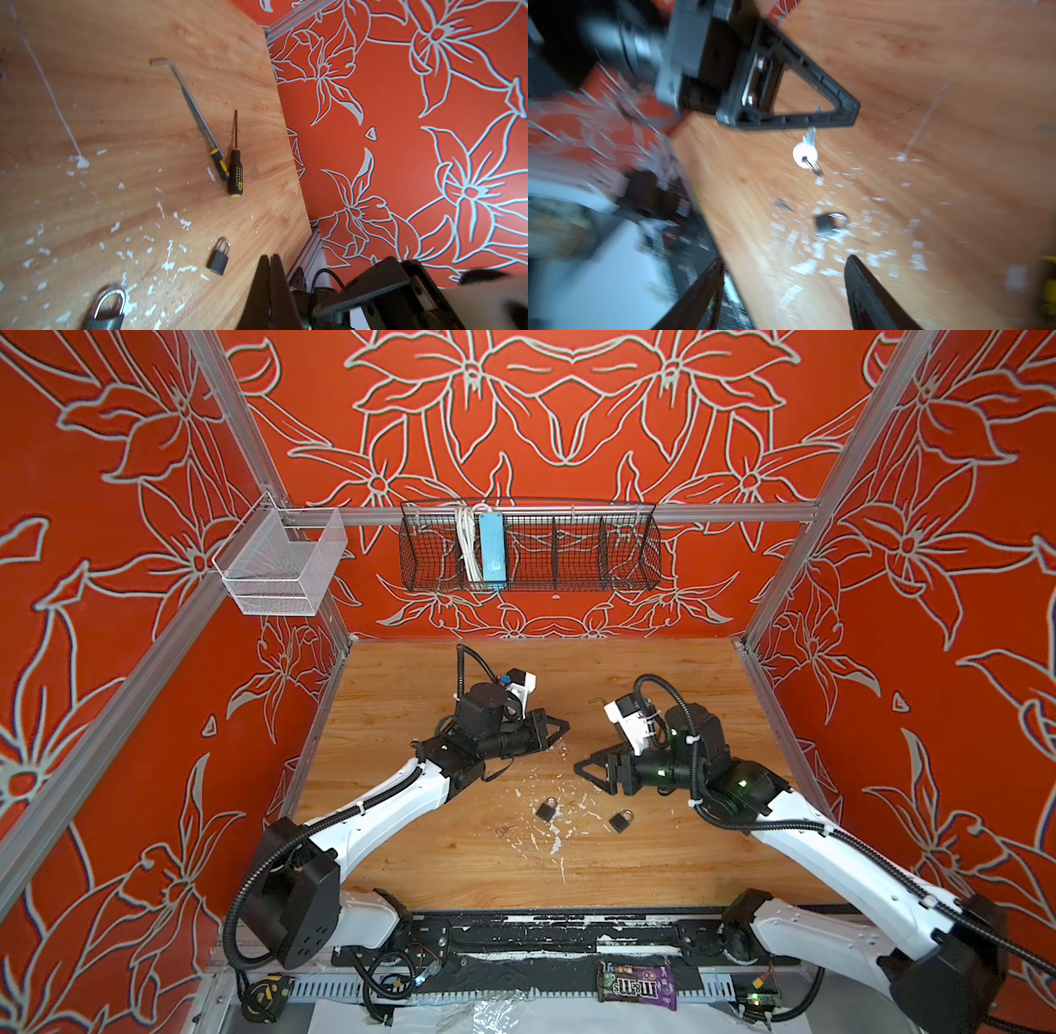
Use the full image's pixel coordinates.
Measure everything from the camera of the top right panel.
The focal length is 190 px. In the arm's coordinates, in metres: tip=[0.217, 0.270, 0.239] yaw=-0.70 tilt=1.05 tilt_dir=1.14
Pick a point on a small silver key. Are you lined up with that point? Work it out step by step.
Small silver key: at (806, 150)
Where the gripper would land if lowered straight down: (849, 270)
Gap right in the picture: about 0.012 m, after correcting for the viewing angle (in raw pixels, the point is left of the landing spot)
Gap up in the picture: about 0.068 m
Picture right, in the arm's axes = (cos(yaw), sin(yaw)) = (cos(-0.70), sin(-0.70)) = (0.765, -0.644)
Picture up, in the arm's axes = (-sin(yaw), cos(yaw)) = (0.644, 0.765)
Move = gap right * picture right + gap up * picture up = 0.012 * (0.765, -0.644) + 0.068 * (0.644, 0.765) = (0.053, 0.044) m
Goal = tip + move = (0.217, 0.270) + (0.053, 0.044) = (0.270, 0.314) m
Distance to move = sqrt(0.053^2 + 0.044^2) = 0.069 m
Lined up (within 0.02 m)? 0.069 >= 0.02, so no
